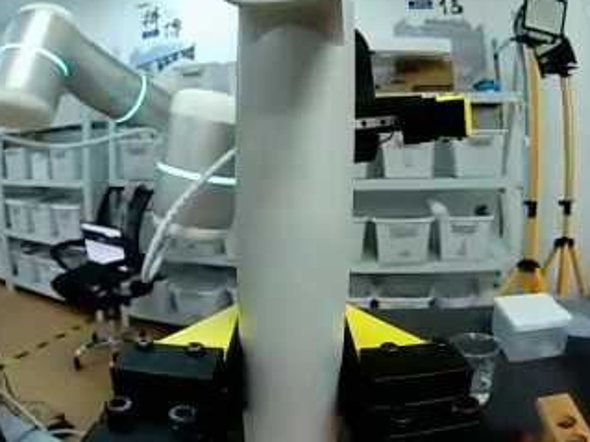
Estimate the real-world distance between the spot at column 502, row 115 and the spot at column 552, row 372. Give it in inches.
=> 79 inches.
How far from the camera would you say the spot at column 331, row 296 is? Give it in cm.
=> 8 centimeters.
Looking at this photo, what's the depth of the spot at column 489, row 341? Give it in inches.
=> 17 inches.
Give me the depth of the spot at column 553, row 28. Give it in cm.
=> 139 centimeters.
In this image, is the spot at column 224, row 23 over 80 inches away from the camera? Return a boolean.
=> True
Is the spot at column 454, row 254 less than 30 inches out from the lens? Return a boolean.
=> False
